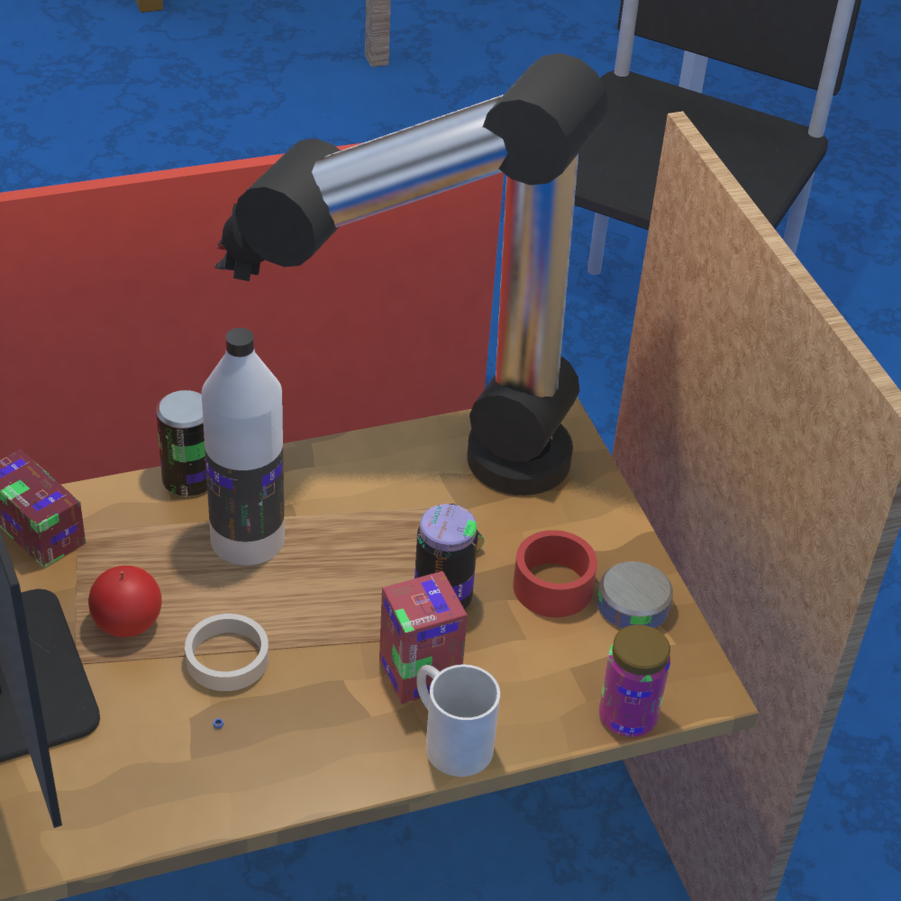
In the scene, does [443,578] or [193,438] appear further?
[193,438]

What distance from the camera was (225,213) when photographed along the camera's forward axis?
2.303 m

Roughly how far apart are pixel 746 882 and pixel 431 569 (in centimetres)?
66.3

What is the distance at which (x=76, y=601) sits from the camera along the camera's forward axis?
1949 mm

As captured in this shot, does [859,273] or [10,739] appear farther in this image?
[859,273]

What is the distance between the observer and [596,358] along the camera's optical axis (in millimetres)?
3280

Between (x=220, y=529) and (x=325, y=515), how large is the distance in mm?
149

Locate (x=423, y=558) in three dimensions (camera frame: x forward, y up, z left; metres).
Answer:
(1.907, -0.120, 0.031)

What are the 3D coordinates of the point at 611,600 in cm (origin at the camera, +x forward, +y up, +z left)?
(194.8, -17.1, -18.4)

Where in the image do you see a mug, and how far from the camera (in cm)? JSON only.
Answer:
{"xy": [455, 734], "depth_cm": 175.3}

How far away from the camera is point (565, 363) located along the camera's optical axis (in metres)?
2.088

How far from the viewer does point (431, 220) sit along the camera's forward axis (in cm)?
242.4

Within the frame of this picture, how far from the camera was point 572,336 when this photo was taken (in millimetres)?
3325

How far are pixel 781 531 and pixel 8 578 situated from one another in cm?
91.2

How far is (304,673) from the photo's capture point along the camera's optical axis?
74.43 inches

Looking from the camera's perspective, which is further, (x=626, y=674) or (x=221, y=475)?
(x=221, y=475)

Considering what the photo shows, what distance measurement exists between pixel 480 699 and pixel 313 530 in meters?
0.352

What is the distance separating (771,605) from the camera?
1.989 m
